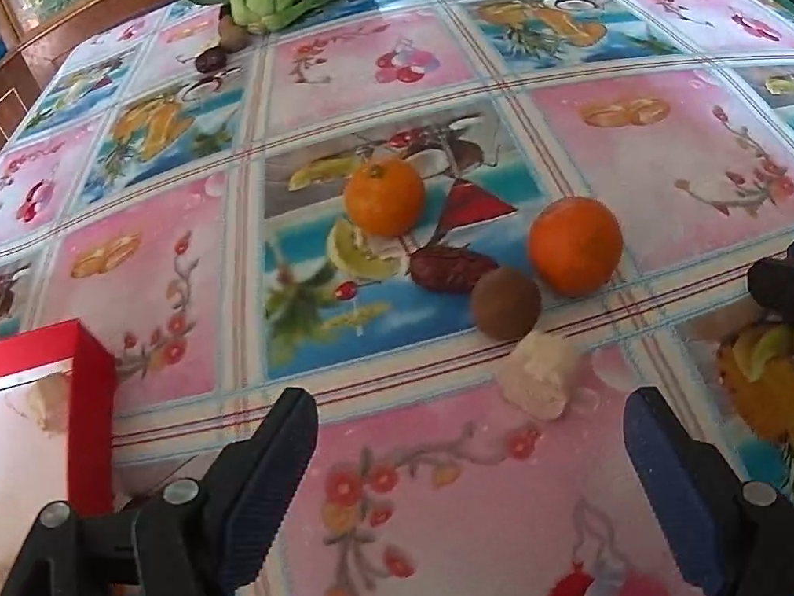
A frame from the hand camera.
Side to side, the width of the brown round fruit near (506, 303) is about 0.9 inches.
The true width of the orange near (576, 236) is 1.2 inches.
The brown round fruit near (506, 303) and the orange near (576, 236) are 1.2 inches apart.
